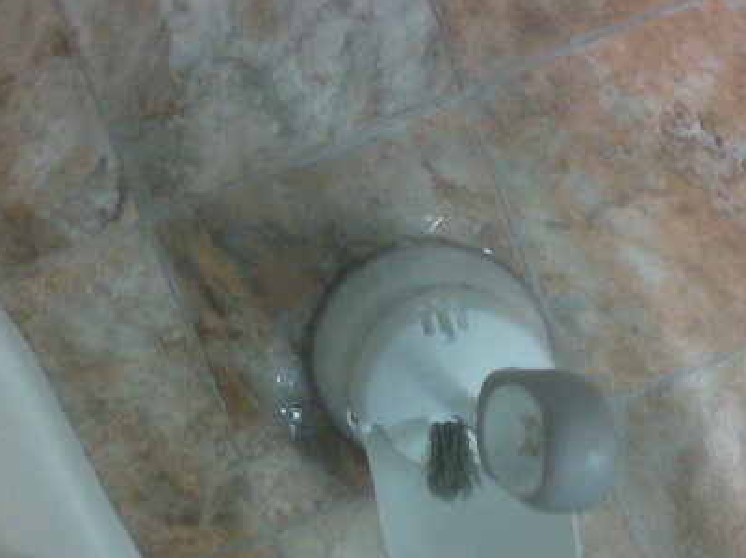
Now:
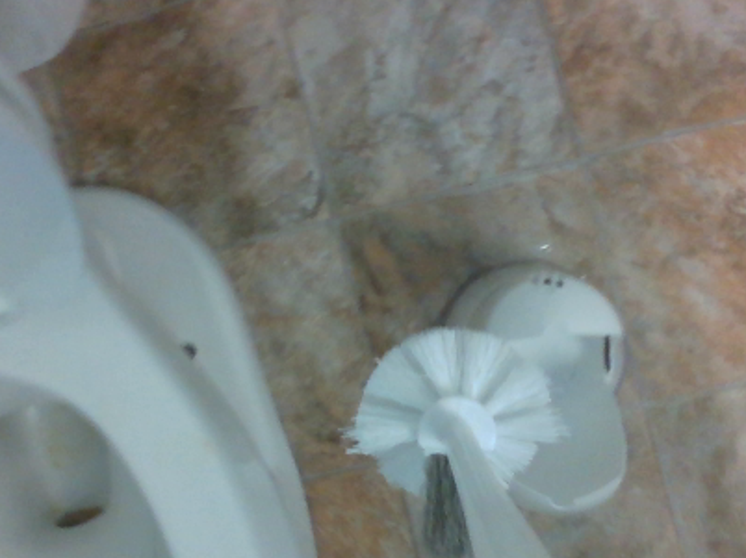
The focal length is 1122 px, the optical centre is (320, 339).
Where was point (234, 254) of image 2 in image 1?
[16, 288]
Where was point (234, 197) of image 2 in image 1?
[2, 209]
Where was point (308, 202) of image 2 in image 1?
[107, 202]
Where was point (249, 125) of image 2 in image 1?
[6, 103]
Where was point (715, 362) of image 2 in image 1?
[670, 339]
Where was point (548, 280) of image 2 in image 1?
[447, 319]
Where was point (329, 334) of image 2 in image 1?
[166, 374]
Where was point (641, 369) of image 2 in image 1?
[573, 363]
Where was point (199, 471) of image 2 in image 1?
out of view
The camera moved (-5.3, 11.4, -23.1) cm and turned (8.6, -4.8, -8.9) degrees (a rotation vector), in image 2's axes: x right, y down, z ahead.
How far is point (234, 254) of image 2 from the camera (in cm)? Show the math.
Same point in image 1: (16, 288)
Lens distortion: small
Corrected for the turn = (16, 288) rotated by (-8.6, 4.8, 8.9) degrees = (113, 417)
Parallax in y = 417 - 254 = 163 px
Pixels from centre = 417 - 339 = 78 px
Depth = (focal length * move down - pixels from centre * move ahead) / parallax = (1122 * 11.4 - 78 * (-23.1)) / 163 = (12790.8 - (-1801.8)) / 163 = 14592.6 / 163 = 89.5 cm
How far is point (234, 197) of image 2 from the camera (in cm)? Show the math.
Same point in image 1: (2, 209)
Lens distortion: small
Corrected for the turn = (2, 209) rotated by (-8.6, 4.8, 8.9) degrees = (114, 339)
Parallax in y = 339 - 197 = 142 px
Pixels from centre = 339 - 339 = 0 px
Depth = (focal length * move down - pixels from centre * move ahead) / parallax = (1122 * 11.4 - 0 * (-23.1)) / 142 = (12790.8 - 0) / 142 = 12790.8 / 142 = 90.1 cm
